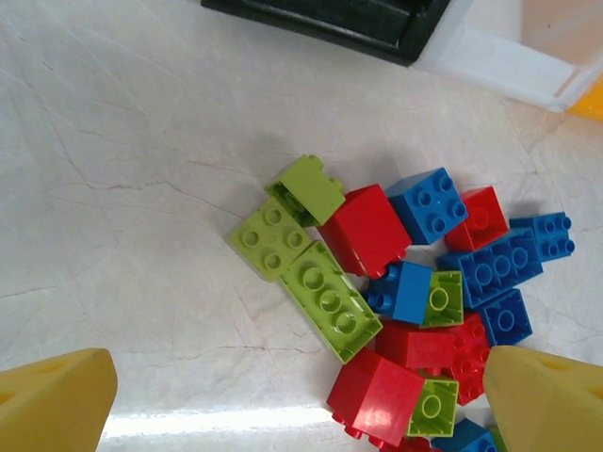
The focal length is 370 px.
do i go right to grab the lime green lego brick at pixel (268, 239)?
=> no
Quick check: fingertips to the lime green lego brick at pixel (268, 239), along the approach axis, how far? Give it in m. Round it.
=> 0.10 metres or so.
